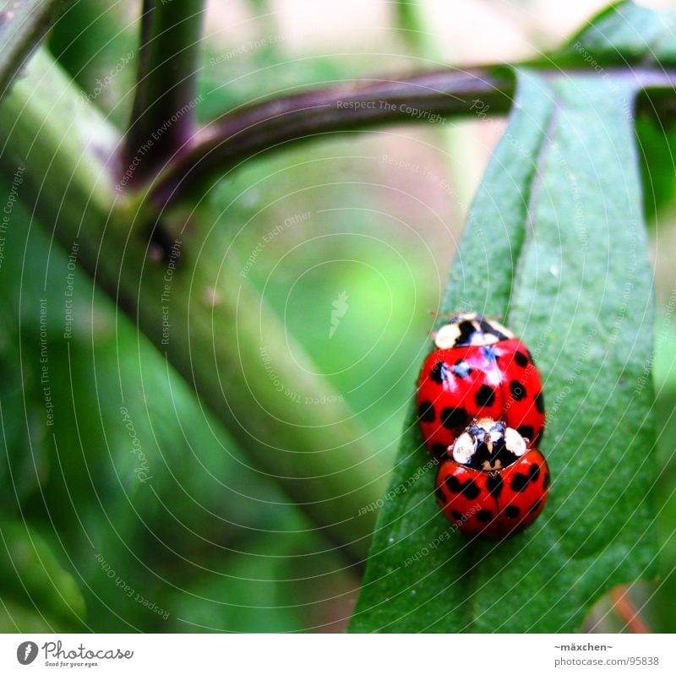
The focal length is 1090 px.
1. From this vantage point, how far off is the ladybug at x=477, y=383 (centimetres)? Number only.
5.2
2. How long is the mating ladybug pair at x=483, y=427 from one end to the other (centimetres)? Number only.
1.0
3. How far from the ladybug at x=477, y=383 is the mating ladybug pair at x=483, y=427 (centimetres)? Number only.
0.2
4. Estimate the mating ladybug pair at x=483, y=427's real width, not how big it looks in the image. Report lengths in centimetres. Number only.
0.6
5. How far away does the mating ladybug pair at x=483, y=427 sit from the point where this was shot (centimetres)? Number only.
5.2
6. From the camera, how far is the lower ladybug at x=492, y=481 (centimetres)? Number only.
5.1
